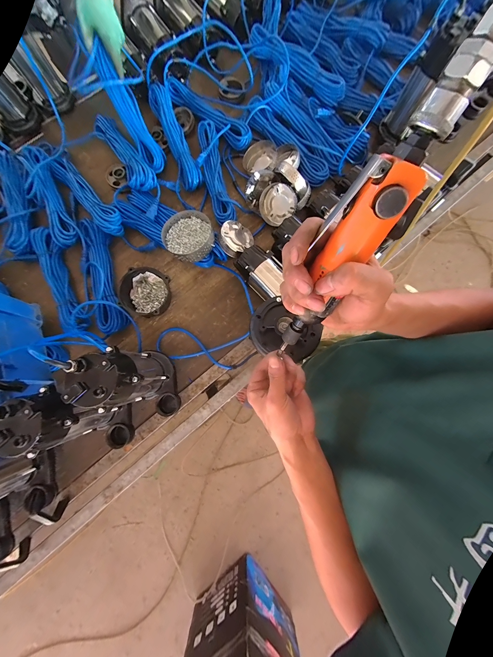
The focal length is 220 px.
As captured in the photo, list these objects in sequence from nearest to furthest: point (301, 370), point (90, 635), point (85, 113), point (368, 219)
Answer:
point (368, 219) < point (301, 370) < point (85, 113) < point (90, 635)

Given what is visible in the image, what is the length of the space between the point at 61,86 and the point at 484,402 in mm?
1310

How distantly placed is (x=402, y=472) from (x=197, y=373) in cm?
48.3

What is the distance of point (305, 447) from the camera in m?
0.289

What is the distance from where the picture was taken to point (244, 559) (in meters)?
1.161

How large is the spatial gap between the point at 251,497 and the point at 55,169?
5.577ft

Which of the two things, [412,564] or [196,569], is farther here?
[196,569]

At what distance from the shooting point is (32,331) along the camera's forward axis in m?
0.541

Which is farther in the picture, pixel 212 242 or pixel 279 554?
pixel 279 554

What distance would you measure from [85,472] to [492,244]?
263.6 cm

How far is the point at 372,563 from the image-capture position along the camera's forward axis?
240 millimetres

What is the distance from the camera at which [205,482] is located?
1.315m

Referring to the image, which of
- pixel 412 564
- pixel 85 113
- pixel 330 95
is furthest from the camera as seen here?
pixel 85 113

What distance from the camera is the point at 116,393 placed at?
360 millimetres

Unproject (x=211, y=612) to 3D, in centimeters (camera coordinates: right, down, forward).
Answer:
(-15.8, 129.8, 102.2)

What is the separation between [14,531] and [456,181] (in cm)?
137.9

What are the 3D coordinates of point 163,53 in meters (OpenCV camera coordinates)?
(-0.265, -0.875, 0.710)

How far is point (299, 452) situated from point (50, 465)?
1.993 ft

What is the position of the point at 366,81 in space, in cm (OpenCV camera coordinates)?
(41.4, -84.9, 76.9)

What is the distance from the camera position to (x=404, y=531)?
0.215 m

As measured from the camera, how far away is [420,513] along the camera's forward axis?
20.7 centimetres

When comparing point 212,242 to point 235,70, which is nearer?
point 212,242

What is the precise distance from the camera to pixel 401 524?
0.718 feet
